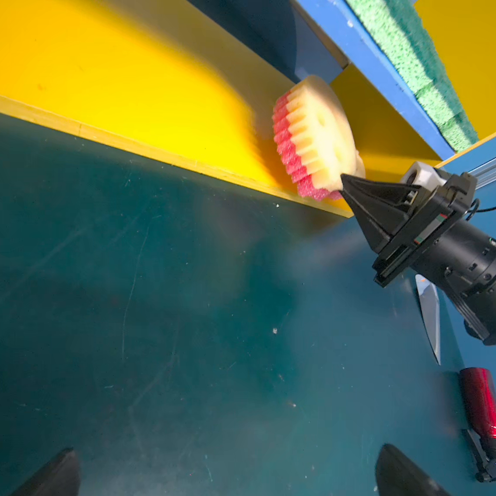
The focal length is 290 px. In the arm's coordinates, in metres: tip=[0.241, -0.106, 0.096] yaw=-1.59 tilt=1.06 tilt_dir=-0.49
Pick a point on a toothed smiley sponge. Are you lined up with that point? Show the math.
Toothed smiley sponge: at (314, 139)
Spot straight below the gripper: (119, 452)
Gap right in the image ≈ 0.116 m
Gap up in the image ≈ 0.233 m
Image right, in the arm's axes = (cos(yaw), sin(yaw)) = (cos(-1.59), sin(-1.59)) = (-0.019, -1.000)
Image up, in the arm's axes = (-sin(yaw), cos(yaw)) = (1.000, -0.019)
Move = gap right × image right + gap up × image up = 0.116 × (-0.019, -1.000) + 0.233 × (1.000, -0.019) = (0.231, -0.120) m
Target = tip + move = (0.241, -0.106) + (0.231, -0.120) = (0.472, -0.226) m
Length of the move = √(0.231² + (-0.120)²) = 0.260 m
Lined up (within 0.02 m)? 0.260 ≥ 0.02, so no
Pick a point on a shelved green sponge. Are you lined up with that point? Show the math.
Shelved green sponge: at (389, 19)
Spot straight below the gripper: (119, 452)
Gap right in the image ≈ 0.073 m
Gap up in the image ≈ 0.220 m
Image right, in the arm's axes = (cos(yaw), sin(yaw)) = (cos(-1.59), sin(-1.59)) = (-0.019, -1.000)
Image up, in the arm's axes = (-sin(yaw), cos(yaw)) = (1.000, -0.019)
Move = gap right × image right + gap up × image up = 0.073 × (-0.019, -1.000) + 0.220 × (1.000, -0.019) = (0.219, -0.077) m
Target = tip + move = (0.241, -0.106) + (0.219, -0.077) = (0.460, -0.183) m
Length of the move = √(0.219² + (-0.077)²) = 0.232 m
Lined up (within 0.02 m)? 0.232 ≥ 0.02, so no
